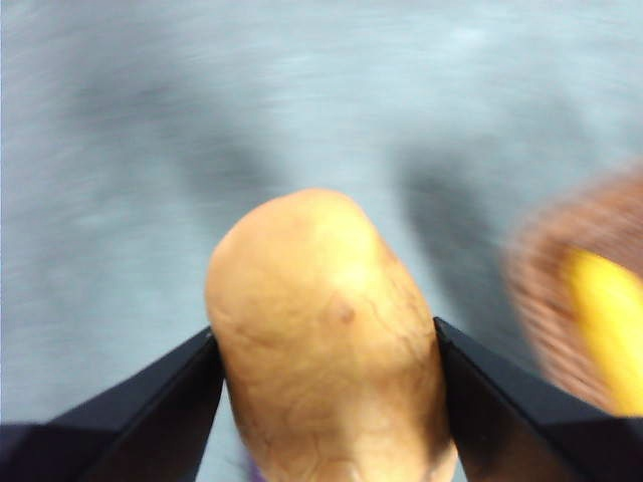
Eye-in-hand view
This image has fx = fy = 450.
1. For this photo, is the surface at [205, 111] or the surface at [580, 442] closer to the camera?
Measured from the camera, the closer of the surface at [205, 111] and the surface at [580, 442] is the surface at [580, 442].
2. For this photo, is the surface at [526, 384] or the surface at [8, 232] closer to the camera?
Measured from the camera, the closer of the surface at [526, 384] and the surface at [8, 232] is the surface at [526, 384].
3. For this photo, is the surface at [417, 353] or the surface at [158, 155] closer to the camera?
Measured from the camera, the closer of the surface at [417, 353] and the surface at [158, 155] is the surface at [417, 353].
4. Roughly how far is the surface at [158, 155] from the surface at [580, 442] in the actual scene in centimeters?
The surface at [158, 155] and the surface at [580, 442] are 27.8 centimetres apart.
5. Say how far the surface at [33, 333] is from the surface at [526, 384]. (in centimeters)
distance from the surface at [33, 333] to the surface at [526, 384] is roughly 25.6 centimetres
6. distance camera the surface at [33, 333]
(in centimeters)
The distance between the lens and the surface at [33, 333] is 25.0 centimetres.
